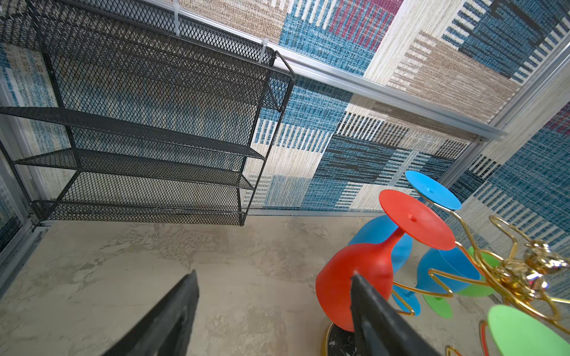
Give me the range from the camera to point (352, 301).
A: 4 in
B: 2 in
A
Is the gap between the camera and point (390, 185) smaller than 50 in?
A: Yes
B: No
A
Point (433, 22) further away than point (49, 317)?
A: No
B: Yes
B
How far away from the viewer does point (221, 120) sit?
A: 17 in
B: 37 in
A
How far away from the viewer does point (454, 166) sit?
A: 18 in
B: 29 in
B
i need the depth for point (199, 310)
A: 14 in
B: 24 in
A
